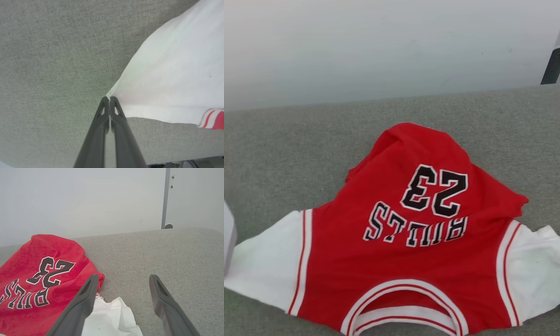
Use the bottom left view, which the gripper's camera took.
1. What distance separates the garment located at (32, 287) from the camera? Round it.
29 centimetres
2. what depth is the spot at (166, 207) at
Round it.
63 centimetres
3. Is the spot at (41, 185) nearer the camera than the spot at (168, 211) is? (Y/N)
Y
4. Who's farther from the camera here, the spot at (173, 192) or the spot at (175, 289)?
the spot at (173, 192)
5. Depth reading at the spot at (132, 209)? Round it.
60 centimetres
